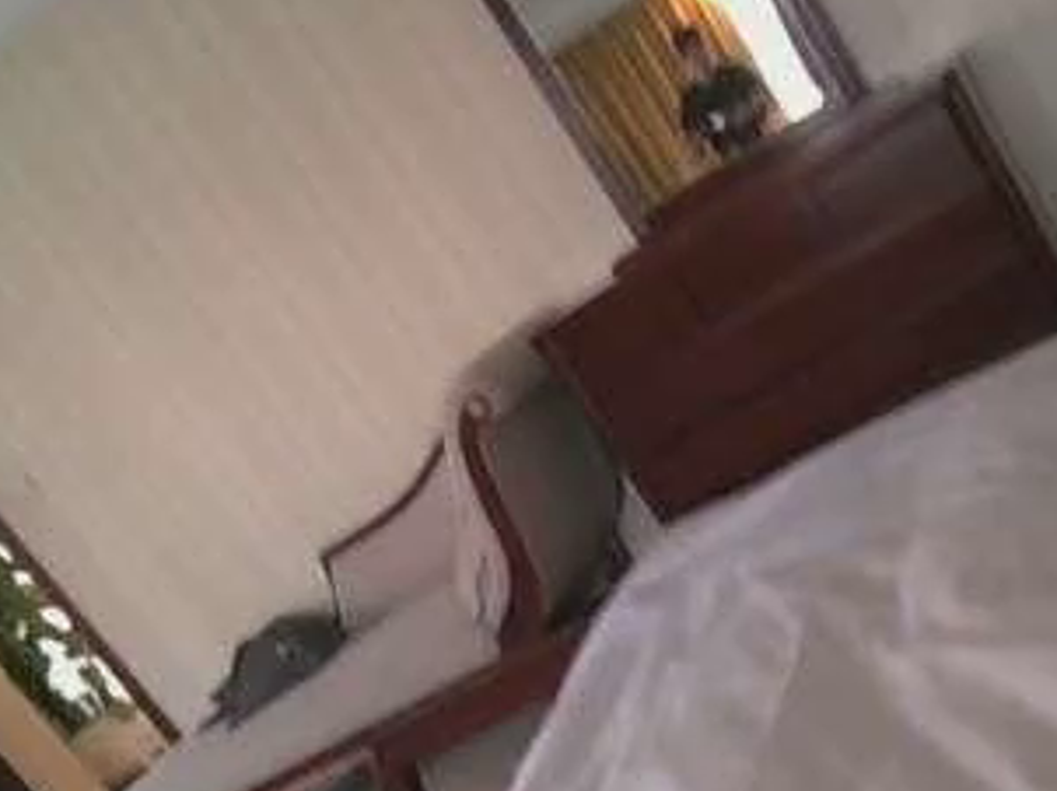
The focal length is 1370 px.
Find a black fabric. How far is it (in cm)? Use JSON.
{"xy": [288, 645], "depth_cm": 404.2}
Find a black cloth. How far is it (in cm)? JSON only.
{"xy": [726, 110], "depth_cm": 343.7}
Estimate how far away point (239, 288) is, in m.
3.90
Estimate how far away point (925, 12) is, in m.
3.28
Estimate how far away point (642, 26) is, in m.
3.38
